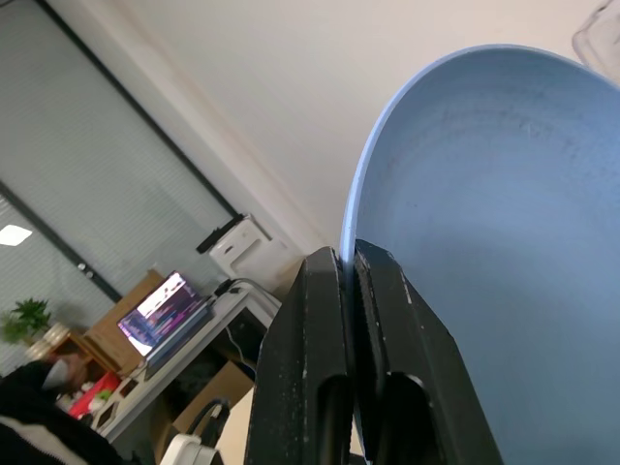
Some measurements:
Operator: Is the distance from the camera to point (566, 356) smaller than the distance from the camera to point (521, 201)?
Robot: Yes.
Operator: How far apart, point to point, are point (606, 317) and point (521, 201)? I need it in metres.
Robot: 0.053
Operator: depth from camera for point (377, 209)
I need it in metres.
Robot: 0.118
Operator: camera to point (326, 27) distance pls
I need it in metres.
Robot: 0.864
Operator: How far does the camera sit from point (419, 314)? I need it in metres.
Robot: 0.069
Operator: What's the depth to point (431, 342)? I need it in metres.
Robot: 0.065
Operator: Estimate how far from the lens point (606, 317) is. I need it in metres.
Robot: 0.141
